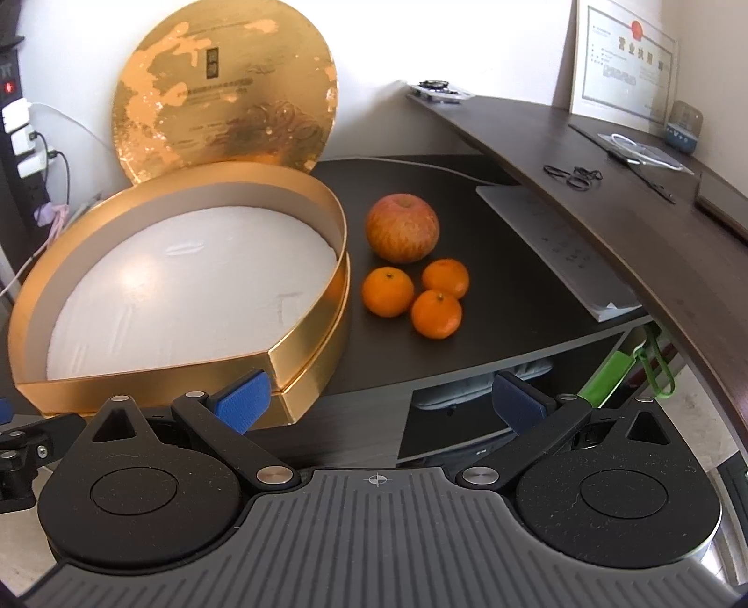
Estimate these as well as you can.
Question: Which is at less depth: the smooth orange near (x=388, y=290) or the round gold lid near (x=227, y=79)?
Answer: The smooth orange

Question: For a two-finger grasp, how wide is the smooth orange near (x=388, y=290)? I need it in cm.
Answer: 4.7 centimeters

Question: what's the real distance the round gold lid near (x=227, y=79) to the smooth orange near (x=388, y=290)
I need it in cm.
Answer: 38.4 centimeters

